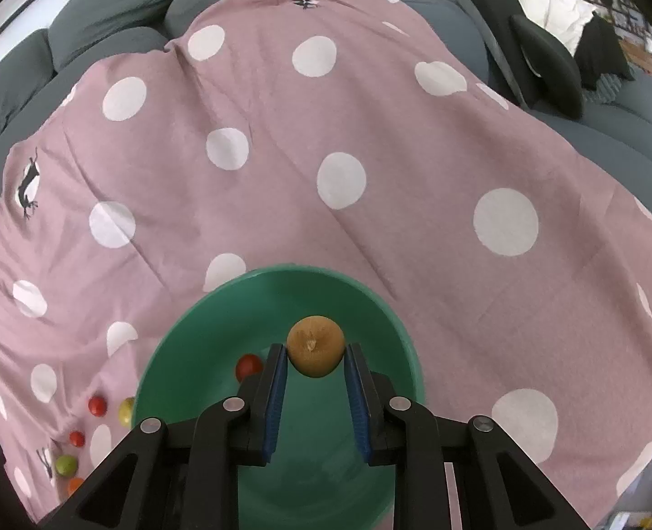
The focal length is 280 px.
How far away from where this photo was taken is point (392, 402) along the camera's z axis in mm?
78

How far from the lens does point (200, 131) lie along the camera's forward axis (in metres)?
0.337

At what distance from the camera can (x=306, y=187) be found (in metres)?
0.353

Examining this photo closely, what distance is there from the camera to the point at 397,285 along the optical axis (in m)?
0.285

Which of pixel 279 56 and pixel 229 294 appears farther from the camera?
pixel 279 56

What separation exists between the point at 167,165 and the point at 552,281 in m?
0.469

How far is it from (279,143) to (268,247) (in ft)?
0.473

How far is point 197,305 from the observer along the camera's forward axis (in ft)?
0.704

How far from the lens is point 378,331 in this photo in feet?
0.572

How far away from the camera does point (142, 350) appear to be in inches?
10.91

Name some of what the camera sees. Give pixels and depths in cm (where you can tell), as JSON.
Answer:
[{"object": "green fruit", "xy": [66, 465]}, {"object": "brown round fruit", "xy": [316, 345], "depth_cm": 11.1}]

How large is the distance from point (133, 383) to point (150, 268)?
0.543 feet

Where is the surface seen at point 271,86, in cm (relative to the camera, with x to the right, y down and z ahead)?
(-7.3, -25.2, 33.0)

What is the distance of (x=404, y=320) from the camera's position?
0.262 meters

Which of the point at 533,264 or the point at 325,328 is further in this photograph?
the point at 533,264

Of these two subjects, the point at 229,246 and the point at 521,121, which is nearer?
the point at 521,121

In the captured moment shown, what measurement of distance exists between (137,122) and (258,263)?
26.5cm

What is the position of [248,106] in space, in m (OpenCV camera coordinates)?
(-0.109, -0.231, 0.346)
